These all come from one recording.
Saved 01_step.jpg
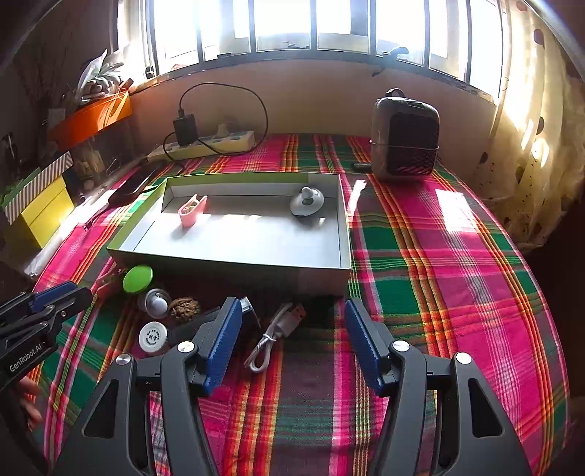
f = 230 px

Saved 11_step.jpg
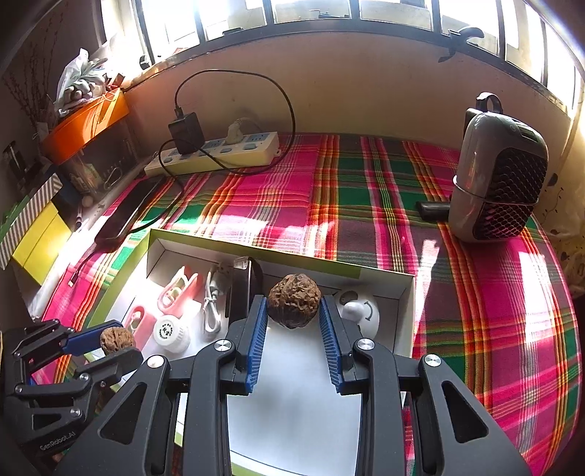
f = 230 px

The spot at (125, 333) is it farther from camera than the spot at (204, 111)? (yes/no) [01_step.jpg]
no
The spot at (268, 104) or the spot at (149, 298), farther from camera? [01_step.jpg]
spot at (268, 104)
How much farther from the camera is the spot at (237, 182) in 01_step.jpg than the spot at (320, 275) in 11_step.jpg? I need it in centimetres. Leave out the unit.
11.6
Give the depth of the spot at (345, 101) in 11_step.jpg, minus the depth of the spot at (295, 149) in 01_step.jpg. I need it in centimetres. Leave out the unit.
-10.6
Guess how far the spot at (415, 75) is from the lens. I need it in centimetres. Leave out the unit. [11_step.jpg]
24.3
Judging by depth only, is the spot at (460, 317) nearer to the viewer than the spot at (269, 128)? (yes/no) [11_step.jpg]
yes
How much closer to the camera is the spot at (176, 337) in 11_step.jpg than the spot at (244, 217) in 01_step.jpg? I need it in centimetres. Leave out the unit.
11.8
